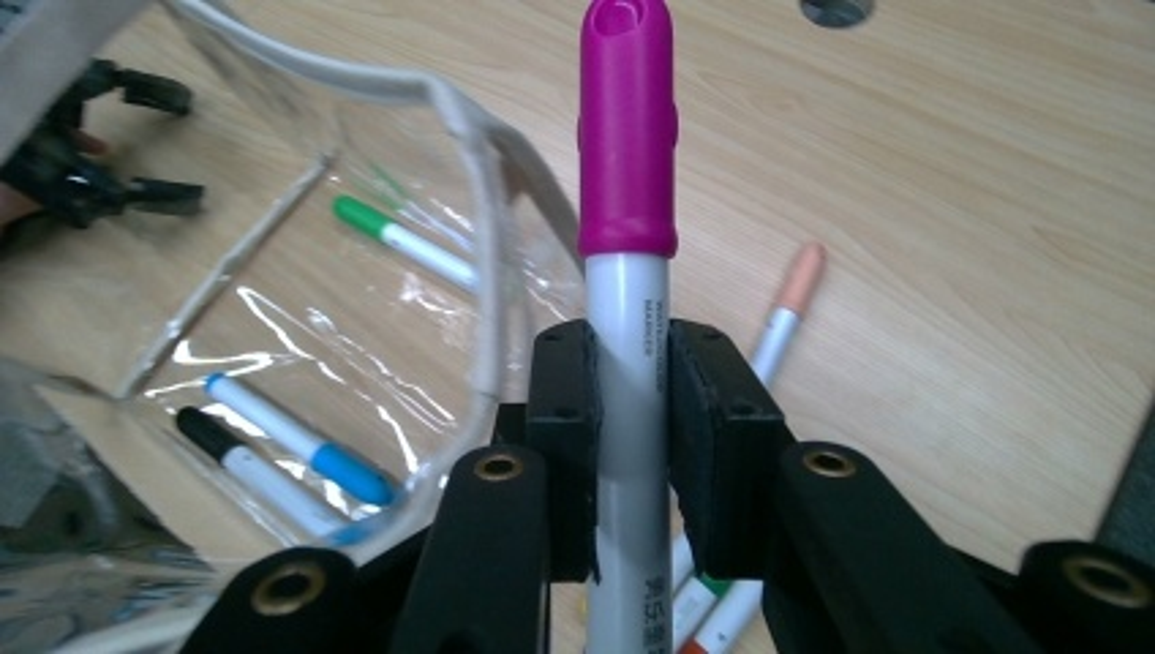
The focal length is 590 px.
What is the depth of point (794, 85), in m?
0.383
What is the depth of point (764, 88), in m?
0.385
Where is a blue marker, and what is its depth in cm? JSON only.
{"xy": [355, 475], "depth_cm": 30.6}
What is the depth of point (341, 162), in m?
0.401
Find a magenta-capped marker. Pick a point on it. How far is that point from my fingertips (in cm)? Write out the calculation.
Where the fingertips would meet: at (623, 361), depth ≈ 11.2 cm
Magenta-capped marker: at (627, 129), depth ≈ 10.0 cm
Forward = object depth - fingertip depth = 10.0 - 11.2 = -1.2 cm
Right of the fingertips ≈ 0.0 cm
Down from the fingertips ≈ -4.0 cm
Straight-line distance = sqrt(forward^2 + right^2 + down^2) = sqrt((-1.2)^2 + 0.0^2 + (-4.0)^2) = 4.2 cm
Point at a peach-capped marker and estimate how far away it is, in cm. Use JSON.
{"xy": [804, 276], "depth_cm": 32.1}
